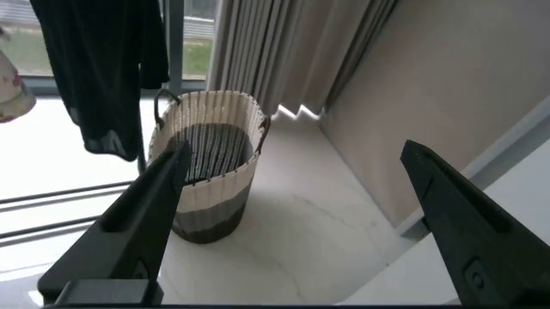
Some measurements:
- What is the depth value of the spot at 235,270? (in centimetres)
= 107.7
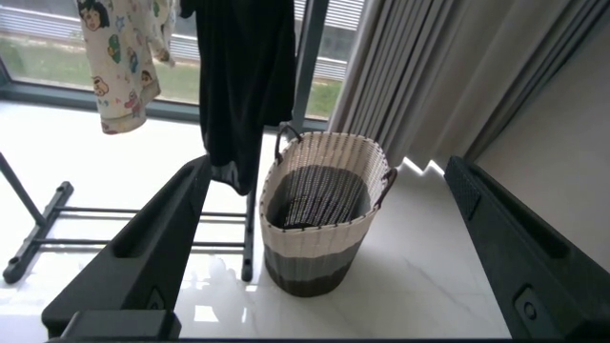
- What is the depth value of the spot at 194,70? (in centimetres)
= 159.1
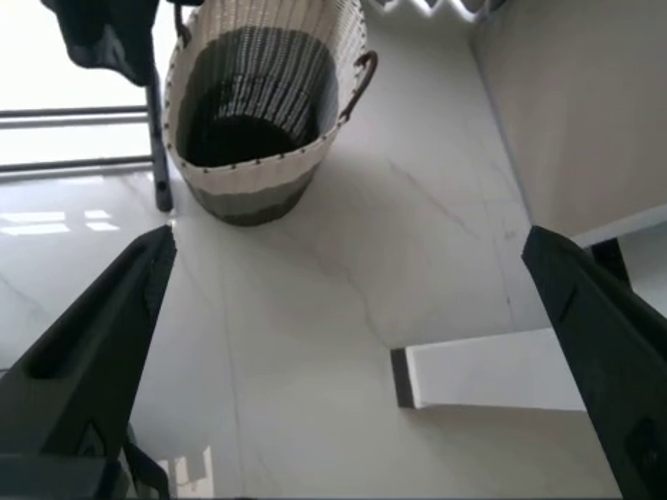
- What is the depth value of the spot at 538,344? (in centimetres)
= 76.0
